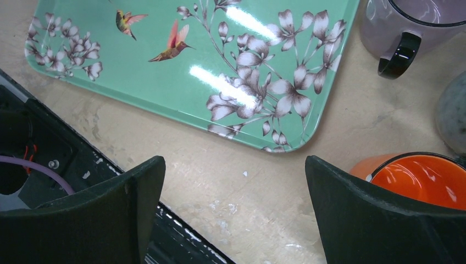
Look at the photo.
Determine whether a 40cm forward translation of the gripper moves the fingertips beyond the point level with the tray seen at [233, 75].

yep

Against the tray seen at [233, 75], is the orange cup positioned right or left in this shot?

right

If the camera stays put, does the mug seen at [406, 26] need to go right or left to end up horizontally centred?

left

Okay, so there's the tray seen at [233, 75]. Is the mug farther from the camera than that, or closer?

closer

